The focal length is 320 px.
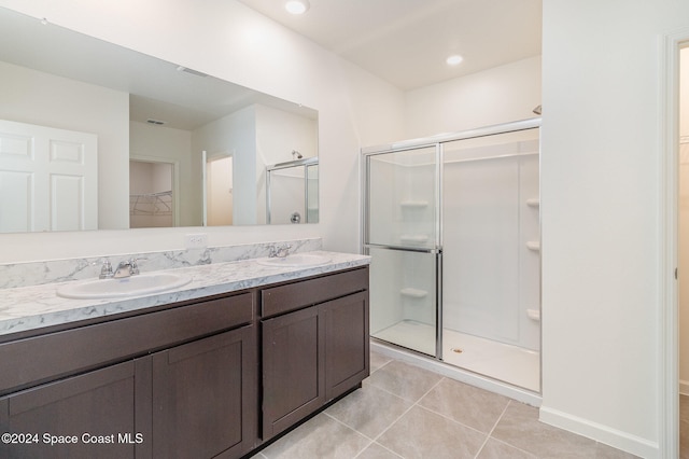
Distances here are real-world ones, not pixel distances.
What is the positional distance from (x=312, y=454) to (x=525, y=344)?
215 cm

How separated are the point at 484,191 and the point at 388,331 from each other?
1.61m

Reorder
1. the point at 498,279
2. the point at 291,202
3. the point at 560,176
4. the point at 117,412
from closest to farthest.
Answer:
the point at 117,412
the point at 560,176
the point at 291,202
the point at 498,279

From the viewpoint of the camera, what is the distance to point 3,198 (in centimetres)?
132

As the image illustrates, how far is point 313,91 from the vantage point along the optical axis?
2.59 metres

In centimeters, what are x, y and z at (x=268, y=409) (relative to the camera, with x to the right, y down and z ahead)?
(-37, 88, 158)

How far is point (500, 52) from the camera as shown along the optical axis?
107 inches

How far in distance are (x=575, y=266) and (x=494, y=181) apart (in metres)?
1.33

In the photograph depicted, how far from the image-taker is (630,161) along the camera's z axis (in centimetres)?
162

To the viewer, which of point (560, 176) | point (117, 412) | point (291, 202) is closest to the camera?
point (117, 412)

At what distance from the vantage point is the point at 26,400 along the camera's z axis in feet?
3.14

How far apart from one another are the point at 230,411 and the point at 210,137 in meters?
1.53

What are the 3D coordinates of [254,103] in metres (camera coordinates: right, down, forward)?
(-0.61, -0.85, 2.19)

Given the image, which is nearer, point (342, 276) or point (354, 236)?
point (342, 276)

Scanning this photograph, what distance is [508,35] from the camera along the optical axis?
248cm

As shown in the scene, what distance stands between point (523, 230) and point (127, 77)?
3030mm

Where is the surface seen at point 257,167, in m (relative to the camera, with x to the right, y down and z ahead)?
(-0.60, -0.43, 2.25)

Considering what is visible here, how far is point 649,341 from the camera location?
62.6 inches

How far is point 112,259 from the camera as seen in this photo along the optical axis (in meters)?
1.59

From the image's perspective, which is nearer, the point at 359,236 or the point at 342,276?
the point at 342,276

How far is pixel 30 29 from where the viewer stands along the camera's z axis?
139 centimetres

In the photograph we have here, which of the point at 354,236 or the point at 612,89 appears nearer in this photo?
the point at 612,89

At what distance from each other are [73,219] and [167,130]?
0.67 m
